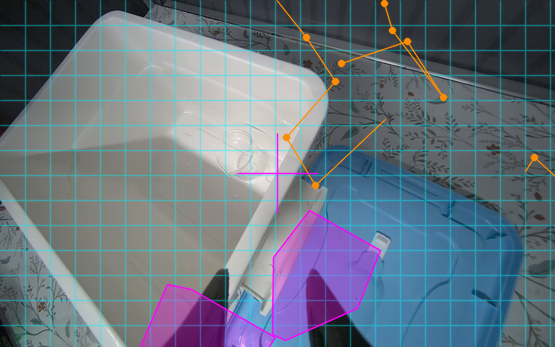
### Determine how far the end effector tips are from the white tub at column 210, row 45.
around 198 mm

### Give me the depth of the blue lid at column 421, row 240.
around 245 mm

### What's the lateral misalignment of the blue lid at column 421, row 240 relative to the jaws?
right by 196 mm

